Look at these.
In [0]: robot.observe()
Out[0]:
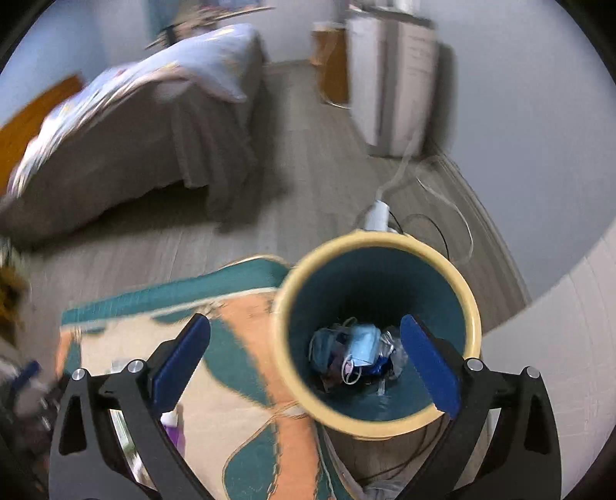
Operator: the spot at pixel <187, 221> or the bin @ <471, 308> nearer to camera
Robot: bin @ <471, 308>
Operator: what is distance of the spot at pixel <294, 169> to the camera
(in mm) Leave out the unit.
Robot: 859
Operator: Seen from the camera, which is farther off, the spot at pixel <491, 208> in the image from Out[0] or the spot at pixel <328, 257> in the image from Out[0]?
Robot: spot at pixel <491, 208> in the image from Out[0]
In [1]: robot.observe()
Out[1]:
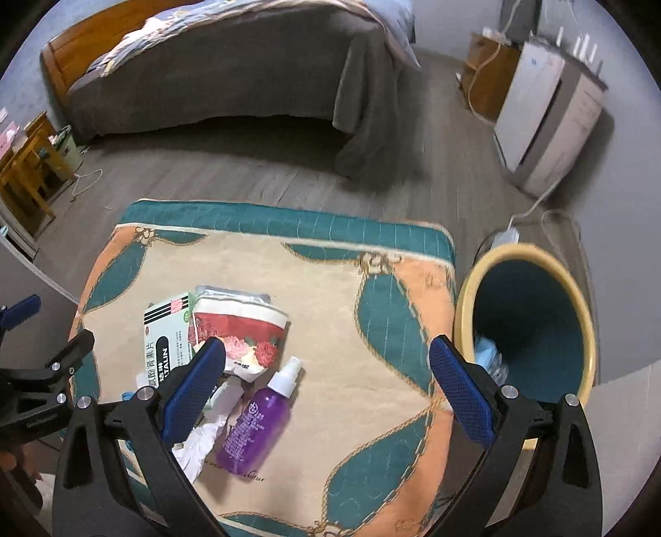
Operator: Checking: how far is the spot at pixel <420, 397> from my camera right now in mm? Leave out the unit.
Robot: 207
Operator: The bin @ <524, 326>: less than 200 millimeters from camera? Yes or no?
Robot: no
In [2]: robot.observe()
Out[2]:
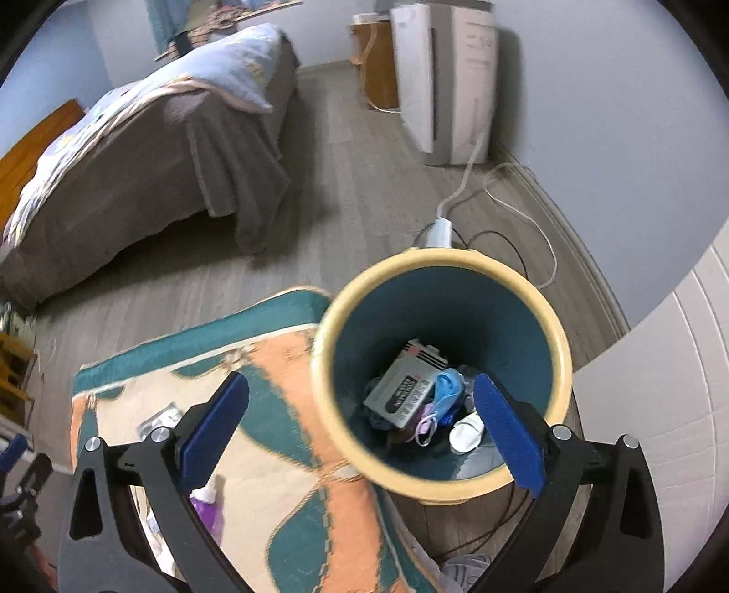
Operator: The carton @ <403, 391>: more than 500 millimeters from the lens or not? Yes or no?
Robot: no
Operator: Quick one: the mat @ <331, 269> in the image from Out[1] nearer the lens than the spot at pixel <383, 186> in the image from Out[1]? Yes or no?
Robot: yes
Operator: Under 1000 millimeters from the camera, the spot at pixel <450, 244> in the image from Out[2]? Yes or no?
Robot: yes
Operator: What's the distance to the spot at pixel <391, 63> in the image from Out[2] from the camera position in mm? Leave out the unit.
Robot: 978
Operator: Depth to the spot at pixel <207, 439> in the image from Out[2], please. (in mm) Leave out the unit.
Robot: 69
